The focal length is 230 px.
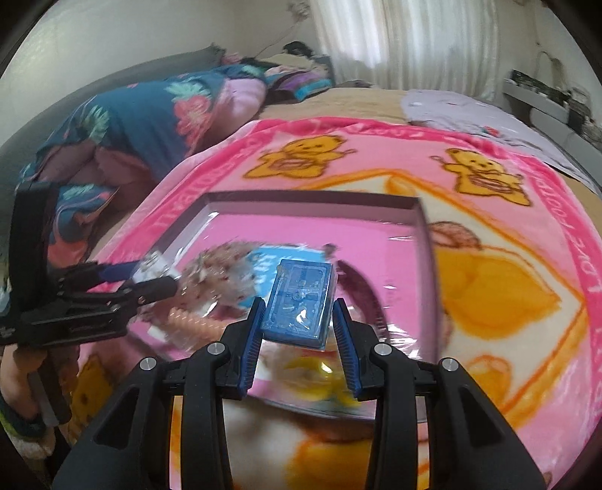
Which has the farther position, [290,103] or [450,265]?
[290,103]

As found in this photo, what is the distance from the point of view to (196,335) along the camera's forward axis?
0.533 feet

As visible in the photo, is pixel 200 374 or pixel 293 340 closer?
pixel 200 374

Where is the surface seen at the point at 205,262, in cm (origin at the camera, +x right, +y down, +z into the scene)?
(-8.4, 1.4, 19.6)

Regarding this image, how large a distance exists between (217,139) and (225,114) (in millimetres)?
84

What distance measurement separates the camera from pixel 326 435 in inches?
4.72

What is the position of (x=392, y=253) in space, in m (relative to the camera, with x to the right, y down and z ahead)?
(0.099, 0.007, 0.230)

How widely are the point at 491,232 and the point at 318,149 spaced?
36.9cm

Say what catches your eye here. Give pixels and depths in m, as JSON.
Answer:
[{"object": "box", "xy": [312, 200], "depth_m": 0.284}, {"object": "small blue packet", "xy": [301, 302], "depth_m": 0.107}]

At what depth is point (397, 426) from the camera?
0.043 m

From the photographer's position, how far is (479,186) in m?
0.288

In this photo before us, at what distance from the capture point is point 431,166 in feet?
1.148

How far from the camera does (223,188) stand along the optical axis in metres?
0.405

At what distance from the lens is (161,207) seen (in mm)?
415

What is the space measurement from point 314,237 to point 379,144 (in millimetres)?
312

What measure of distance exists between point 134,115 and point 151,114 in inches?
1.68

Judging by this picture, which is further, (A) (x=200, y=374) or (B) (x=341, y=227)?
(B) (x=341, y=227)

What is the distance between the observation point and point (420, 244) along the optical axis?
216 millimetres
